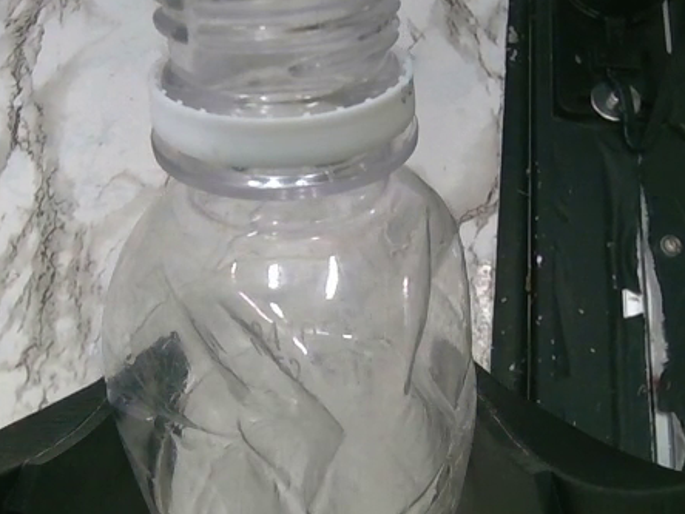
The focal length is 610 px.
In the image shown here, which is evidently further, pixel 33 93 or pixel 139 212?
pixel 33 93

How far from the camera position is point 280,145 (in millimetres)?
65

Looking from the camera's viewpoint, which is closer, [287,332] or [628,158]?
[287,332]

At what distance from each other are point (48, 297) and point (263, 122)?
32.1 cm

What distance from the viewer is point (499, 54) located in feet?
1.325

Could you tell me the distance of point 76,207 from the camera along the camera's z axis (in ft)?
1.188

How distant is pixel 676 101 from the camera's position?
38.4 cm

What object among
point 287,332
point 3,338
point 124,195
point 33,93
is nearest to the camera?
point 287,332

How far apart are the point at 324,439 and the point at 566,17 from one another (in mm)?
408

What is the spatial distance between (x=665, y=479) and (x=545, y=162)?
32.6 cm

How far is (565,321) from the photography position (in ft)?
1.100

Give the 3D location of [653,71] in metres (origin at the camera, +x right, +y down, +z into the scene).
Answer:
(0.198, -0.118, 0.390)

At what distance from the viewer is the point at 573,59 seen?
39.6cm

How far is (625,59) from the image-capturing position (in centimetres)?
39.4

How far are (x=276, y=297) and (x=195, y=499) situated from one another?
0.033 m

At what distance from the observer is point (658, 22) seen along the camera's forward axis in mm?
404

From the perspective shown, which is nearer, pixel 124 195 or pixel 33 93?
pixel 124 195

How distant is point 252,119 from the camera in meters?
0.064

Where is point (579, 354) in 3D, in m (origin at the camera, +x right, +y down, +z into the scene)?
(0.129, 0.053, 0.328)

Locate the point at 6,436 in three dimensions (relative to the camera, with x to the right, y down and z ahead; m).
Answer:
(-0.049, 0.026, 0.087)

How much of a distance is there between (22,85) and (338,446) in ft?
1.332

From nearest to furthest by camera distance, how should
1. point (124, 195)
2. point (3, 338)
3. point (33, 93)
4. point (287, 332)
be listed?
1. point (287, 332)
2. point (3, 338)
3. point (124, 195)
4. point (33, 93)
